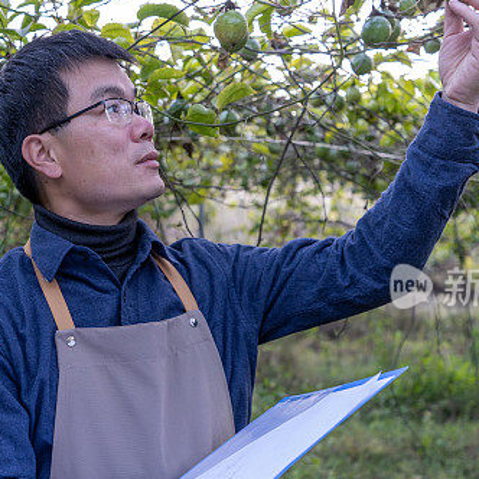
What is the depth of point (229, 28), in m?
1.483
